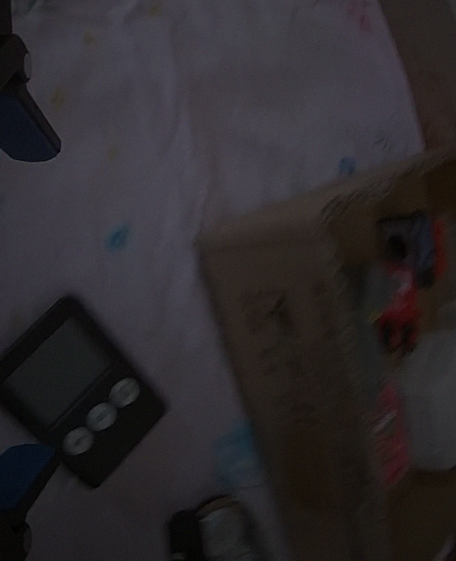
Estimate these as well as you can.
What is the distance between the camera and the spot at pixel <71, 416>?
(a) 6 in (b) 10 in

(a)

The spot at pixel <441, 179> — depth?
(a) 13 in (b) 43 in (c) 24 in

(a)

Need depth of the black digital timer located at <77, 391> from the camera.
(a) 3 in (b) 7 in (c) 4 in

(b)

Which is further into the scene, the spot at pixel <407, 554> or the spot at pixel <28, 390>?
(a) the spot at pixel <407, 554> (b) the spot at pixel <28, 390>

(a)

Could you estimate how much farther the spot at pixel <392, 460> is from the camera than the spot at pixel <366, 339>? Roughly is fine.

3 in

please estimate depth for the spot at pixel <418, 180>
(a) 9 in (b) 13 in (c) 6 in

(b)

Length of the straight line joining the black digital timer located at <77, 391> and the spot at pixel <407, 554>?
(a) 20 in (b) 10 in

(b)

